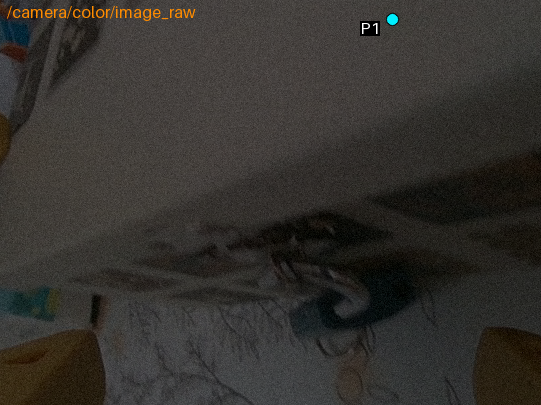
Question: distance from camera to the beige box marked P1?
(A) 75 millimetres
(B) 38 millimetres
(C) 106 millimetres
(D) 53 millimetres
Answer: (D) 53 millimetres

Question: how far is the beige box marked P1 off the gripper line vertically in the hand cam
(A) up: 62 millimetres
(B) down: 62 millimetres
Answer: (A) up: 62 millimetres

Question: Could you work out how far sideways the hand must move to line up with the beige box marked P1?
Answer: Right: 10 millimetres.

